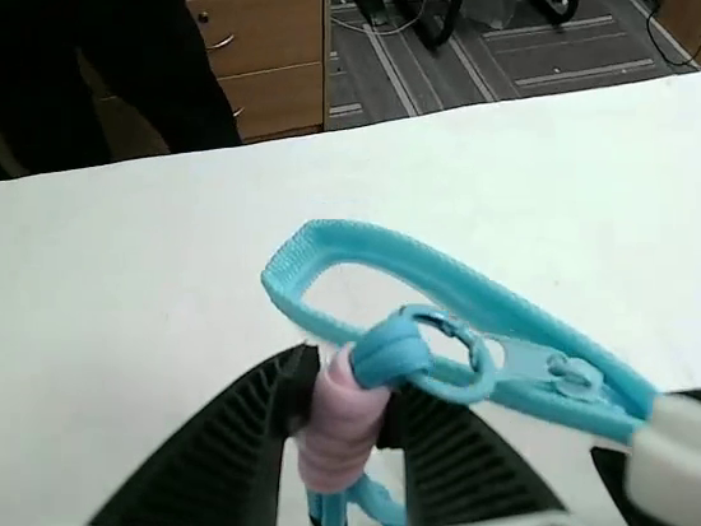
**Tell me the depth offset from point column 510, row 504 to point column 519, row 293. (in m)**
0.310 metres

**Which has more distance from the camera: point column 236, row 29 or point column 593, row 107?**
point column 236, row 29

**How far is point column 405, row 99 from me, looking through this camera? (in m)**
1.576 metres

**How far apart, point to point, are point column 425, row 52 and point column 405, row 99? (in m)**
0.201 metres

